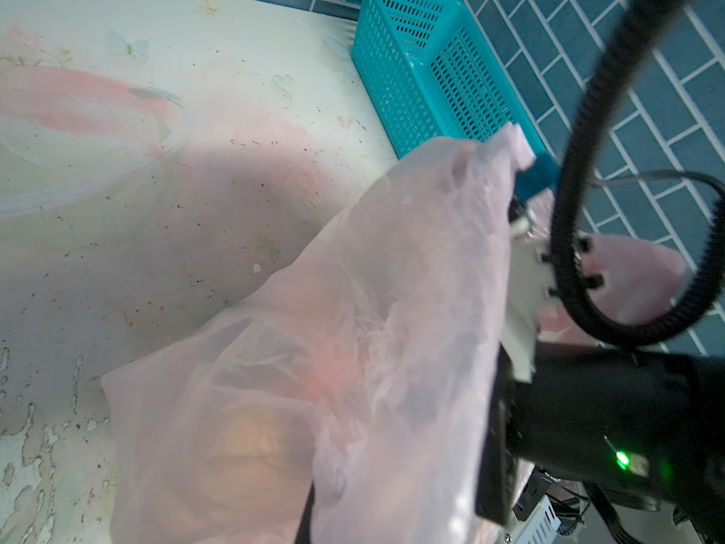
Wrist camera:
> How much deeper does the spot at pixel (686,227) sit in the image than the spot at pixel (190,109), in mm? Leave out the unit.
184
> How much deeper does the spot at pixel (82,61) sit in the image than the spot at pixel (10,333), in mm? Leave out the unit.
111
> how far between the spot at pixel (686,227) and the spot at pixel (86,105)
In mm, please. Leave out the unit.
848
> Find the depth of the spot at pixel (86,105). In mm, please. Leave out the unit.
306
